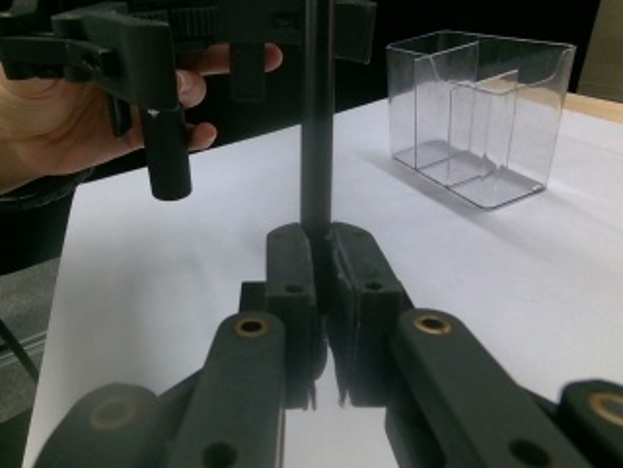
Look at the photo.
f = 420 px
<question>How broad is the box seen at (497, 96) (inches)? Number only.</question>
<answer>4.9</answer>
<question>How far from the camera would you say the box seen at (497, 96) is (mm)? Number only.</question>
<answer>260</answer>
